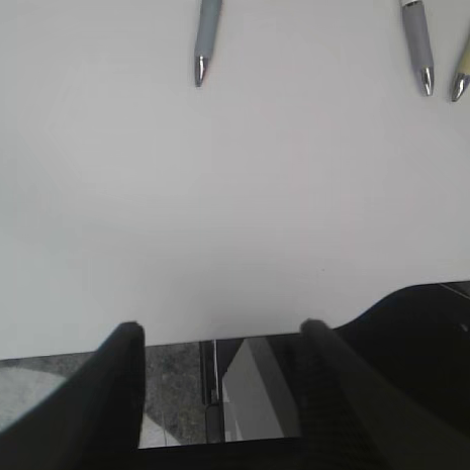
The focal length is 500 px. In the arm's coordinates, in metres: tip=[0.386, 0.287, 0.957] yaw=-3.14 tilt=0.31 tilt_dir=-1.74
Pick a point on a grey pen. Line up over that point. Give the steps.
Grey pen: at (203, 61)
Going straight down, the gripper lands at: (199, 258)
Gap right in the picture ≈ 0.001 m
Gap up in the picture ≈ 0.120 m
Picture right, in the arm's axes = (cos(yaw), sin(yaw)) = (cos(-3.14), sin(-3.14)) = (-1.000, -0.002)
Picture up, in the arm's axes = (-sin(yaw), cos(yaw)) = (0.002, -1.000)
Move = gap right × picture right + gap up × picture up = 0.001 × (-1.000, -0.002) + 0.120 × (0.002, -1.000) = (-0.001, -0.120) m
Target = tip + move = (0.386, 0.287) + (-0.001, -0.120) = (0.385, 0.167) m
Length of the move = √((-0.001)² + (-0.120)²) = 0.120 m
Lined up already (within 0.02 m)? 0.120 ≥ 0.02, so no
